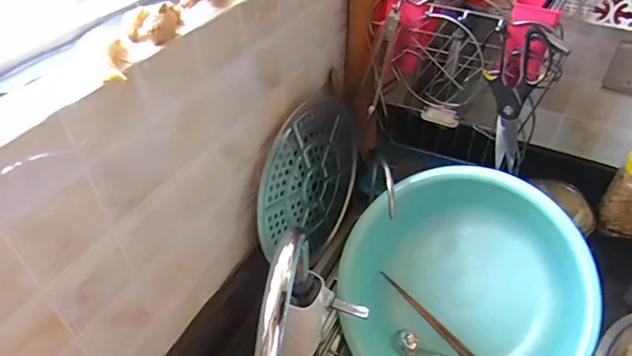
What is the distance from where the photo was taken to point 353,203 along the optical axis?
35.62 inches

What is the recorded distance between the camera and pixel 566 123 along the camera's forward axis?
2.768 feet

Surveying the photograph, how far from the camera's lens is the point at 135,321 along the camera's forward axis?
0.505 meters

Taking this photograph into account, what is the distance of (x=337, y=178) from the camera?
2.639ft

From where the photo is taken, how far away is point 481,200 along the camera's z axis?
0.738 metres

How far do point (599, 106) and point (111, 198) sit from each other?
79.3 cm

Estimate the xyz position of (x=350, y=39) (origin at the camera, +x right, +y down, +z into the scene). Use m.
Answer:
(0.058, -0.228, 0.766)

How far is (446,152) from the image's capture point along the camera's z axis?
0.939 m

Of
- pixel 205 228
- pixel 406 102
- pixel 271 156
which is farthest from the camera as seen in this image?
pixel 406 102

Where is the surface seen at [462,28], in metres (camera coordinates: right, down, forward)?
(0.206, -0.209, 0.641)

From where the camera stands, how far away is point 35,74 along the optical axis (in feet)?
1.203

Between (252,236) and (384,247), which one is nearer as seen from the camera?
(252,236)

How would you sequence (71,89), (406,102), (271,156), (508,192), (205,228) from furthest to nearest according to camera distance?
1. (406,102)
2. (508,192)
3. (271,156)
4. (205,228)
5. (71,89)

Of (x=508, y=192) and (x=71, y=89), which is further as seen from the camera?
(x=508, y=192)

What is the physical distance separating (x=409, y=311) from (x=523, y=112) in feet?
1.391

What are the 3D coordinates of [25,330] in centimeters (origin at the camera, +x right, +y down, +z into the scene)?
(-23.1, 12.2, 38.4)

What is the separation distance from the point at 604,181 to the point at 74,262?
2.941ft

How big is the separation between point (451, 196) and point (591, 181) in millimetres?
341

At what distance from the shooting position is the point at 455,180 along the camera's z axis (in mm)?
734

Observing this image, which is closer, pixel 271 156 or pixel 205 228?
pixel 205 228

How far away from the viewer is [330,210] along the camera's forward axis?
806mm

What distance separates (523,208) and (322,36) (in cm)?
40.4

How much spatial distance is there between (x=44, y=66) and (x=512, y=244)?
2.263 feet
